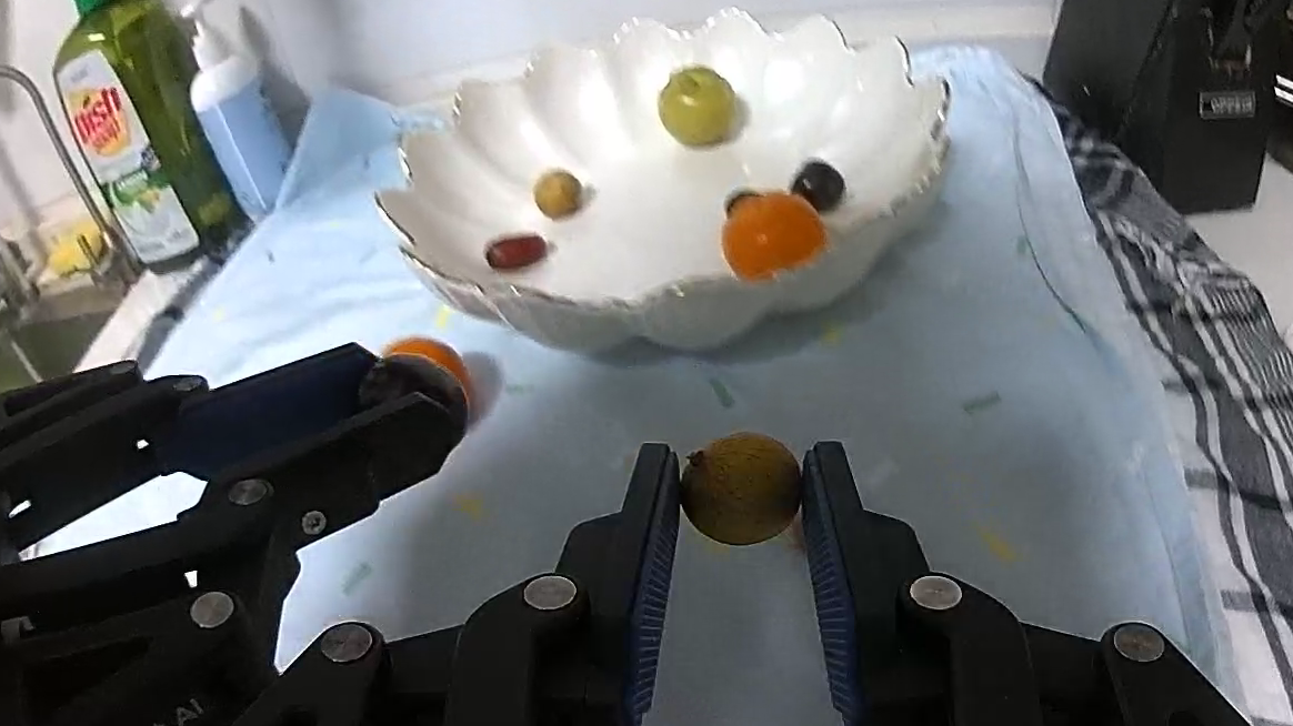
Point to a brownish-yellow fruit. (742, 486)
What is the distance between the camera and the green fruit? About 393 mm from the camera.
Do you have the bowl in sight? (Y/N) Y
